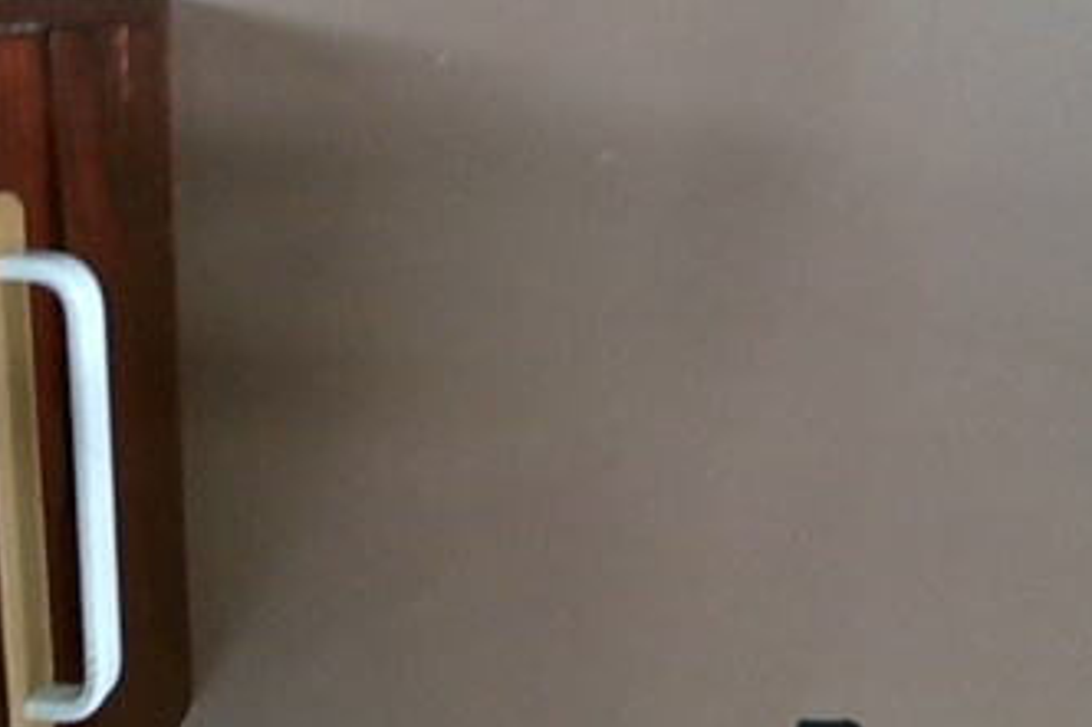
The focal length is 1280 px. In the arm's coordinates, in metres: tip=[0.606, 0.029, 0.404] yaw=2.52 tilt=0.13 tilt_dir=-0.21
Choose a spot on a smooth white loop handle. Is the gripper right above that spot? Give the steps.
Smooth white loop handle: pixel (41, 268)
Going straight down, the gripper lands at: (582, 197)
Error right in the image ≈ -0.168 m
Error up in the image ≈ 0.001 m
Image right, in the arm's axes = (cos(yaw), sin(yaw)) = (cos(2.52), sin(2.52)) = (-0.813, 0.582)
Image up, in the arm's axes = (-sin(yaw), cos(yaw)) = (-0.582, -0.813)
Move = error right × image right + error up × image up = -0.168 × (-0.813, 0.582) + 0.001 × (-0.582, -0.813) = (0.136, -0.099) m
New position = tip + move = (0.606, 0.029) + (0.136, -0.099) = (0.742, -0.070) m
Length of the move = √(0.136² + (-0.099)²) = 0.168 m
Lined up (within 0.02 m)? 0.168 ≥ 0.02, so no
